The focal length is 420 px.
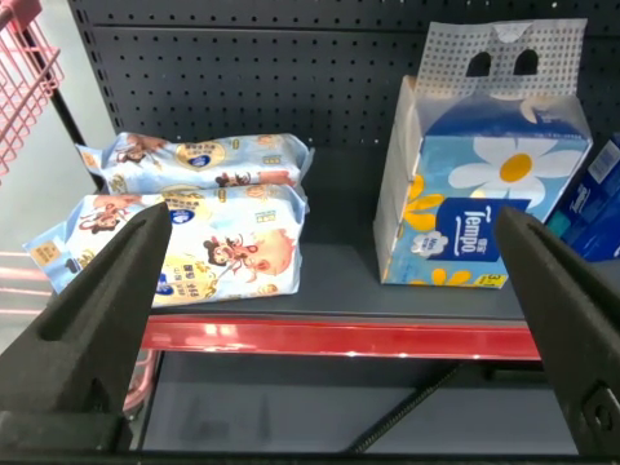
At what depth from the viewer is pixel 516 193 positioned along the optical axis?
14.88 inches

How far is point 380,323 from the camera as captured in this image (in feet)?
1.49

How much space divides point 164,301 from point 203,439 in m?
0.45

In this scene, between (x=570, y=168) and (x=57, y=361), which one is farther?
(x=570, y=168)

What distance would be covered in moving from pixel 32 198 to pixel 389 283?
3.637 feet

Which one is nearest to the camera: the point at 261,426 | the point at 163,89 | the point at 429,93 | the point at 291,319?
the point at 429,93

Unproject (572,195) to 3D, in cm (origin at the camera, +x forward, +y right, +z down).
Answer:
(47.6, 29.1, -4.1)

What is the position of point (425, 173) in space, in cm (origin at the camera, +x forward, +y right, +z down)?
(35.8, 9.6, -4.9)

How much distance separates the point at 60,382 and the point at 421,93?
352 millimetres

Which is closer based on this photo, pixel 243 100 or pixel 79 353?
pixel 79 353

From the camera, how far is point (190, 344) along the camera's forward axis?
0.45 meters

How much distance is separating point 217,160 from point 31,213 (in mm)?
934

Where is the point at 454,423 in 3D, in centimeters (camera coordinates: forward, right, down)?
(78.8, 26.5, 35.2)

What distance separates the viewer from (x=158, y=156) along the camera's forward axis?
452mm

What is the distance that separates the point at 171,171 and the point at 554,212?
44.0 cm

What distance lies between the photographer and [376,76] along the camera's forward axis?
1.847 feet

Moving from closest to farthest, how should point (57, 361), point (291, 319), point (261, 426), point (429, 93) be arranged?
point (57, 361) → point (429, 93) → point (291, 319) → point (261, 426)

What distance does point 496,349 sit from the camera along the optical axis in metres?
0.47

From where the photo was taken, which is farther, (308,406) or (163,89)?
(308,406)

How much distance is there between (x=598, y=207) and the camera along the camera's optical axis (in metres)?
0.45

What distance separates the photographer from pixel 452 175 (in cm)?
36.1

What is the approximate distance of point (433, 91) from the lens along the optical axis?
0.36 m

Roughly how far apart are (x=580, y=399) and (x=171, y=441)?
2.648 feet
